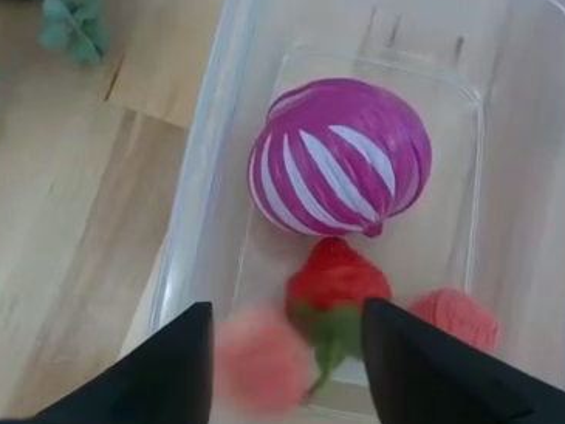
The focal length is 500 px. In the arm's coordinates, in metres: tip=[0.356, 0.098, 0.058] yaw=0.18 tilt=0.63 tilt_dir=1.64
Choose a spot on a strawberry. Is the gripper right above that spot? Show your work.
Strawberry: at (335, 285)
Spot straight below the gripper: (263, 335)
Offset right in the picture ≈ 0.021 m
Offset up in the picture ≈ 0.014 m
Picture right, in the arm's axes = (cos(yaw), sin(yaw)) = (cos(0.18), sin(0.18)) = (0.984, 0.179)
Picture up, in the arm's axes = (-sin(yaw), cos(yaw)) = (-0.179, 0.984)
Move = offset right · picture right + offset up · picture up = 0.021 · (0.984, 0.179) + 0.014 · (-0.179, 0.984) = (0.018, 0.018) m
Goal = tip + move = (0.356, 0.098) + (0.018, 0.018) = (0.374, 0.116) m
Length of the move = √(0.018² + 0.018²) = 0.025 m
Lined up (within 0.02 m)? 0.025 ≥ 0.02, so no
